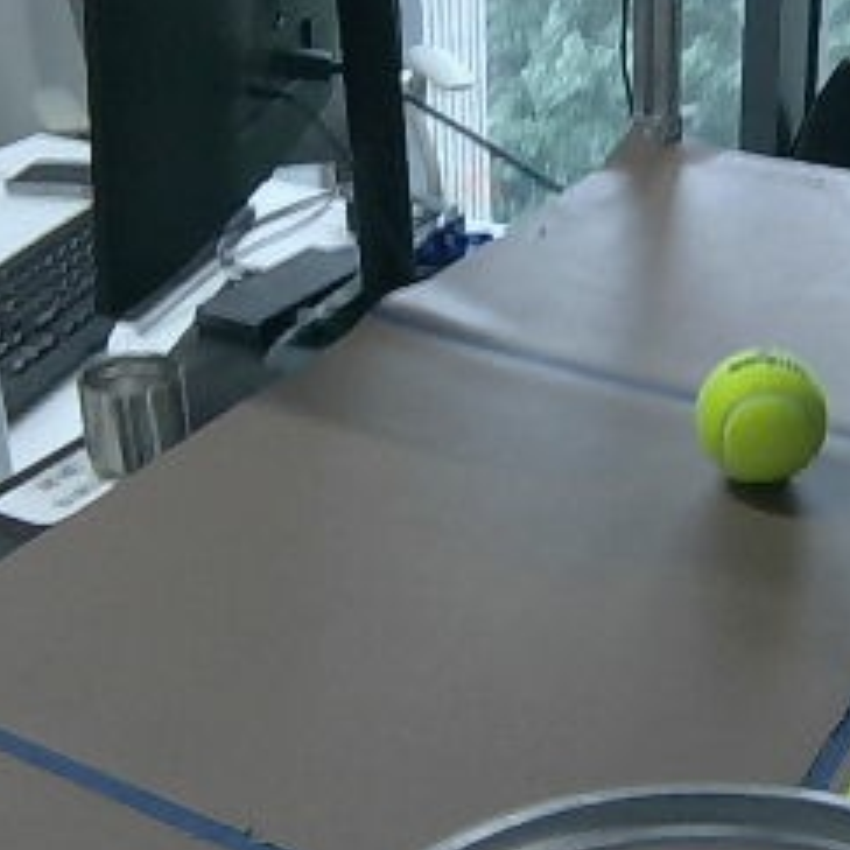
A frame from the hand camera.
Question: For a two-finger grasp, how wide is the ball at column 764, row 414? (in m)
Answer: 0.065 meters

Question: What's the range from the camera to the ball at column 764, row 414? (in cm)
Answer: 80.9 centimeters

